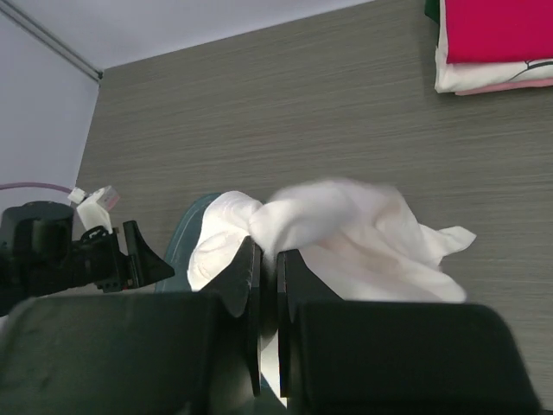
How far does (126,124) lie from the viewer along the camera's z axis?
2.790 feet

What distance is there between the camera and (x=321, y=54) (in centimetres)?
68.6

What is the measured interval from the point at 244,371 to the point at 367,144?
1.852ft

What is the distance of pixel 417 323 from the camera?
0.109 feet

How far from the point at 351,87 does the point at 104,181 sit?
2.004 ft

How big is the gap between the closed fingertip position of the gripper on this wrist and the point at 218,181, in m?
0.558

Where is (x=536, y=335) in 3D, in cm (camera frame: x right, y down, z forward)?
(33.3, 16.5, 43.2)

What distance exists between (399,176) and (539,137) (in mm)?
204

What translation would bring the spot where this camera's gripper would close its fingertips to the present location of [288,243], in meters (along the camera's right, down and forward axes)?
(0.007, -0.004, -0.021)

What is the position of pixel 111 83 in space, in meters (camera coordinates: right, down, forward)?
(-0.460, -0.341, 0.925)

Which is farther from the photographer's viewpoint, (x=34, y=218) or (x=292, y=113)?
(x=292, y=113)

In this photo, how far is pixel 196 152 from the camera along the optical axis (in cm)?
73.6

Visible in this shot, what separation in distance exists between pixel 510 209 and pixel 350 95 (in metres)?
0.328

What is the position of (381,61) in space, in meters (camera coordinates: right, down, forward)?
(0.194, -0.272, 0.630)

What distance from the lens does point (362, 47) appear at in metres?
0.655

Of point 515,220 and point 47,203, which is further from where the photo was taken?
point 515,220

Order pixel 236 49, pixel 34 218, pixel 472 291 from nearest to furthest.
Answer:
pixel 34 218 → pixel 472 291 → pixel 236 49

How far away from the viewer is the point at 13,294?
1.253 feet

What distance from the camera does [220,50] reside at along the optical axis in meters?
0.801

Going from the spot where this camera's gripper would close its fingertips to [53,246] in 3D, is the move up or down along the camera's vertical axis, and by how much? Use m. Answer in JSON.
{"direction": "down", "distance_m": 0.030}

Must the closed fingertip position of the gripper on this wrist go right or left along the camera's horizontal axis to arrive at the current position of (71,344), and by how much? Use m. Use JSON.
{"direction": "left", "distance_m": 0.017}

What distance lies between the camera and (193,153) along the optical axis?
29.01 inches

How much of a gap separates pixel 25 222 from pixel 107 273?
132mm

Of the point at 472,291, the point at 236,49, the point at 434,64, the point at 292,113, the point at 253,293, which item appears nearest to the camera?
the point at 253,293

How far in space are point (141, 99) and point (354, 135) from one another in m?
0.565

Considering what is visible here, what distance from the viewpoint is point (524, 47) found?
1.430 ft

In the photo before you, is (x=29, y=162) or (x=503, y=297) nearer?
(x=503, y=297)
